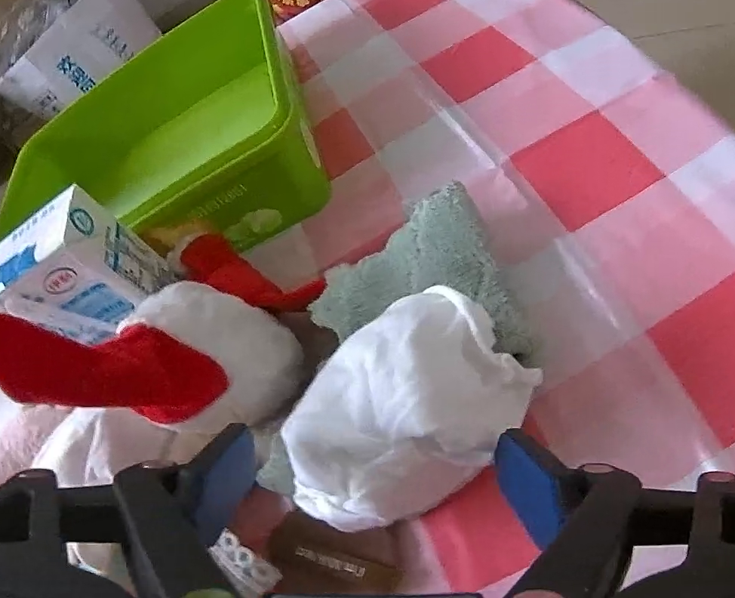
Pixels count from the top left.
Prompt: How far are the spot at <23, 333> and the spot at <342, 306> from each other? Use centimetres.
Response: 12.1 centimetres.

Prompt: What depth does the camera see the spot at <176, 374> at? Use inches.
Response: 7.4 inches.

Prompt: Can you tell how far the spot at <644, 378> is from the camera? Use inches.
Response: 7.4 inches.

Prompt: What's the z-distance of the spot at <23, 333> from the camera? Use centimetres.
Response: 15.0 centimetres.

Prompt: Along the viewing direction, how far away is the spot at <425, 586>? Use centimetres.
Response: 18.4 centimetres.

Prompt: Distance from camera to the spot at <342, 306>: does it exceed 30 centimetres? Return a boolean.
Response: False

